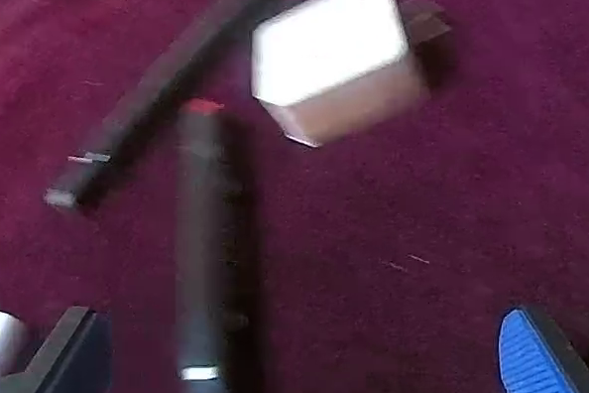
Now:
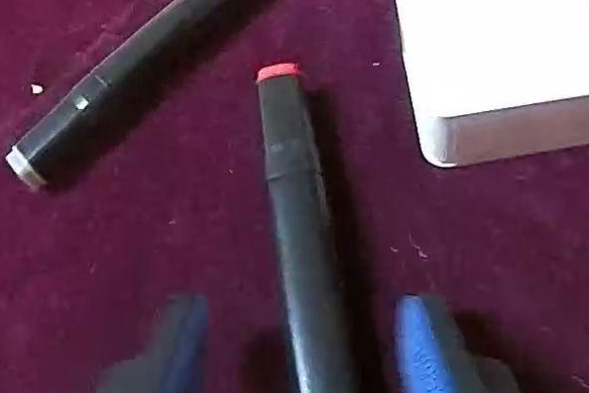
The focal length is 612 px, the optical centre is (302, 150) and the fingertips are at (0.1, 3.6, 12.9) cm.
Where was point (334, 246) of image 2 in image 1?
[228, 215]
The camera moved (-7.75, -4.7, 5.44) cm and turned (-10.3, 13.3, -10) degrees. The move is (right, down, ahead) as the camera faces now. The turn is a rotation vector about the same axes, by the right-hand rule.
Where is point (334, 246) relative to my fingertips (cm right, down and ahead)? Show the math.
Same point in image 1: (228, 215)
Lens distortion: small
With the camera's turn undone = (228, 215) rotated by (10.3, -13.3, 10) degrees = (76, 78)
Disparity in x = 76 - 334 = -258 px
Pixels from centre = 76 - 302 = -226 px
Depth = (focal length × move right - pixels from centre × move ahead) / disparity = (612 × (-7.75) - (-226) × 5.44) / (-258) = (-4743 - (-1229.44)) / (-258) = -3513.56 / (-258) = 13.6 cm
Right of the camera = (x - centre x) × depth / focal length = (334 - 302) × 13.6 / 612 = 0.7 cm
Down from the camera = (y - centre y) × depth / focal length = (246 - 150) × 13.6 / 612 = 2.1 cm
Offset = (right, down, depth) - fingertips = (0.7, 2.1, 13.6) - (0.1, 3.6, 12.9) = (0.6, -1.5, 0.7) cm
Would closing now pinch that exact spot? maybe
